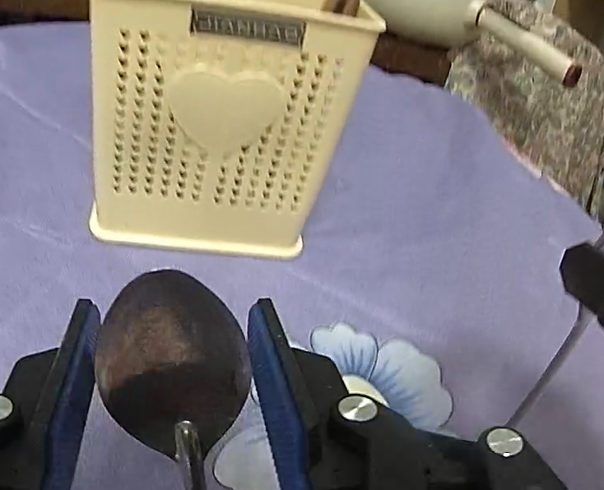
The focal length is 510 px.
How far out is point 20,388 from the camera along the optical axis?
0.080 meters

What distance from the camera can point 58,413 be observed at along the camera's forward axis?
76mm

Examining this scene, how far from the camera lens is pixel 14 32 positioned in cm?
43.5

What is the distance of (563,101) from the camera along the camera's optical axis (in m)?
0.807

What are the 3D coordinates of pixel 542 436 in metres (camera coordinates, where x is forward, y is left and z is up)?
(0.256, -0.145, -0.111)

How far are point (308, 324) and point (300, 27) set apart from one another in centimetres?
15.7

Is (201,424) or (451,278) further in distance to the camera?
(451,278)

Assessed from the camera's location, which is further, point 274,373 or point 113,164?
point 113,164

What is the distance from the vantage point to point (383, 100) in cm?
52.0

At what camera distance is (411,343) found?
0.953 ft

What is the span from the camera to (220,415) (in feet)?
0.353

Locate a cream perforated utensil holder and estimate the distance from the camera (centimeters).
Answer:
[224,110], 23.9 centimeters

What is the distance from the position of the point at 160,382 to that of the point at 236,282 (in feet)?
0.627

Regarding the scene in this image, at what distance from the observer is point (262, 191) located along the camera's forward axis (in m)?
0.283

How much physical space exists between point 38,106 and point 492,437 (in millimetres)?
406

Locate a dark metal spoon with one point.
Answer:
(171, 363)

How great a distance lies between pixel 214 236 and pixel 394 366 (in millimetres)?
131

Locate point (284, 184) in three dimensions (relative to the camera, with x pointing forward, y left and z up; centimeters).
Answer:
(28.2, 1.0, 3.4)

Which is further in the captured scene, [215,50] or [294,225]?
[294,225]
